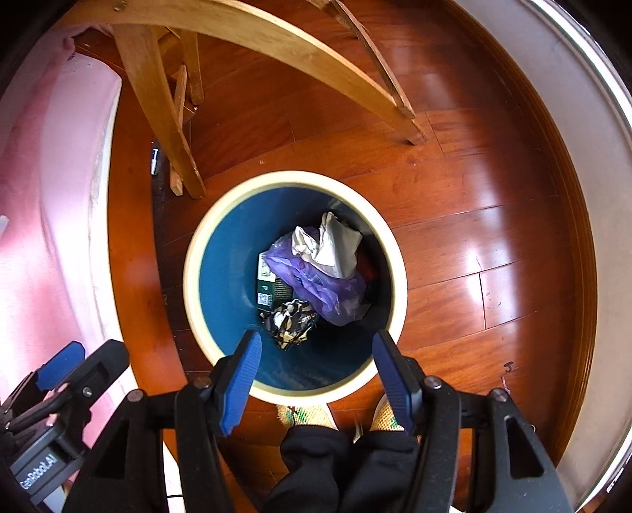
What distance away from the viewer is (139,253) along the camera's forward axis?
0.346 meters

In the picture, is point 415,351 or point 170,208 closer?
point 415,351

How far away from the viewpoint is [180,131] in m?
0.259

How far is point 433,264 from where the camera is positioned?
0.418m

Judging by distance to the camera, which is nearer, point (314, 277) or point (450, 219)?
point (314, 277)

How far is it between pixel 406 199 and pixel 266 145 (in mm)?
326

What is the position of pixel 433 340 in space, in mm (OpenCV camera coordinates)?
(228, 135, 422)

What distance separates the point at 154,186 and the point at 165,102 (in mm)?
490

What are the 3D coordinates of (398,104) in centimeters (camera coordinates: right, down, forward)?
(11.5, -23.8, 26.8)

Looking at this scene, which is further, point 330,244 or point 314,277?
point 314,277

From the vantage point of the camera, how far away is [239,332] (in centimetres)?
30.9

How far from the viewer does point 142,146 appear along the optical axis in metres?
0.358

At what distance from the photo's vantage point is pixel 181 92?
365 mm

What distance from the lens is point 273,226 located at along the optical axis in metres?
0.332

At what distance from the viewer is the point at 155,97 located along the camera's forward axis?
0.175m

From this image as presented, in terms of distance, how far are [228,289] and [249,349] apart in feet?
0.792

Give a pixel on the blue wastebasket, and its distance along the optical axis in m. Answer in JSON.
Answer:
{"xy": [205, 257], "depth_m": 0.265}

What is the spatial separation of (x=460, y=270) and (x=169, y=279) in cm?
68.9
